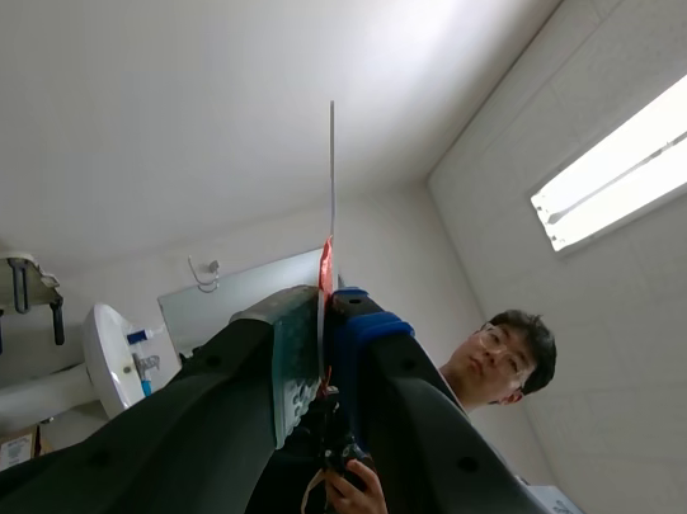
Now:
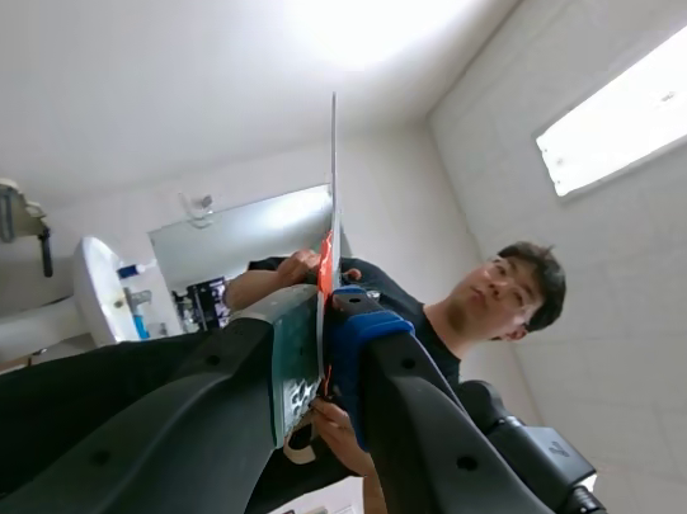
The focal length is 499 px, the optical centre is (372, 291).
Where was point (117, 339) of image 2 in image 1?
[125, 405]
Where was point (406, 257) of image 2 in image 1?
[410, 314]
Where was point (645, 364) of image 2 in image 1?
[654, 416]
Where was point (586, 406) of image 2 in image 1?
[598, 460]
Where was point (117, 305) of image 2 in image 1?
[126, 370]
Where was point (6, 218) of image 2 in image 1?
[22, 290]
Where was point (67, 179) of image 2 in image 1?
[81, 250]
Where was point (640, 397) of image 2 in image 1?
[652, 450]
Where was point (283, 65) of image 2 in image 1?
[286, 139]
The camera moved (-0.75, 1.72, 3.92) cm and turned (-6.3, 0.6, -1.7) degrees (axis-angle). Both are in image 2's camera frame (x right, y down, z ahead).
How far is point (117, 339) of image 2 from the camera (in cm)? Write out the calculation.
In image 1: (125, 405)
Lens distortion: small
Without the rotation = (125, 405) rotated by (6.3, -0.6, 1.7) degrees = (121, 342)
Disparity in x = 121 - 117 = 4 px, too small to triangulate
Estimated depth ≈ 196.9 cm
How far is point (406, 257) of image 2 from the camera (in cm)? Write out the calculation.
In image 1: (410, 314)
Lens distortion: small
Without the rotation = (410, 314) rotated by (6.3, -0.6, 1.7) degrees = (405, 260)
Disparity in y = 260 - 257 = 3 px, too small to triangulate
Estimated depth ≈ 267.6 cm
